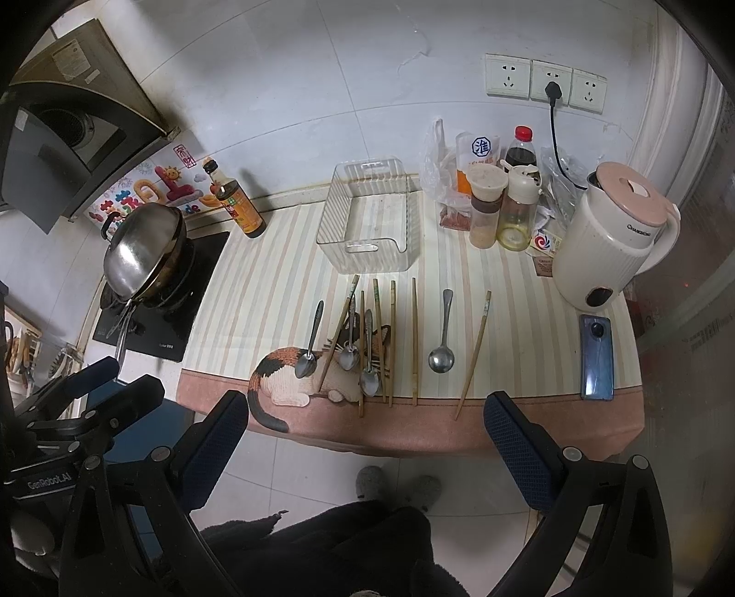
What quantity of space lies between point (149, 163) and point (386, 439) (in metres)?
0.894

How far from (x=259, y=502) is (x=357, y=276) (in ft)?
3.962

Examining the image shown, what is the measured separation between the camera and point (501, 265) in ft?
1.615

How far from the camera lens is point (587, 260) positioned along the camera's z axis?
0.328m

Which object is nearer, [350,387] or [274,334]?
[350,387]

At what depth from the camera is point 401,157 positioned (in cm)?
55.3

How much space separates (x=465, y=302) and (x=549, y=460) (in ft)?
1.422

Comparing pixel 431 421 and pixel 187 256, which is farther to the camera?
pixel 187 256

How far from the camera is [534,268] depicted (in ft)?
1.548

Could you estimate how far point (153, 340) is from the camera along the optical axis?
61.3 cm

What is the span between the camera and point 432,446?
1.261ft

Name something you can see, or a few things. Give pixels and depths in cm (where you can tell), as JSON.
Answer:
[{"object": "plugged-in white kettle", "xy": [611, 239]}, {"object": "clear empty plastic basket", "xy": [370, 225]}, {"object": "blue phone", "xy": [596, 356], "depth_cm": 36.2}]

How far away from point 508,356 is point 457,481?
823 mm

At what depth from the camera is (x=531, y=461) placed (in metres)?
0.070

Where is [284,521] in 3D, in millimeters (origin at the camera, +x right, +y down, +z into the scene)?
(-382, 969, 989)

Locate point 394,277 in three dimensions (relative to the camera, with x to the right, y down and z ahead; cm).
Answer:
(5.0, -6.0, 53.3)

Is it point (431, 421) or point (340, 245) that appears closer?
point (431, 421)

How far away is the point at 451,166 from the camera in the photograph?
498 mm
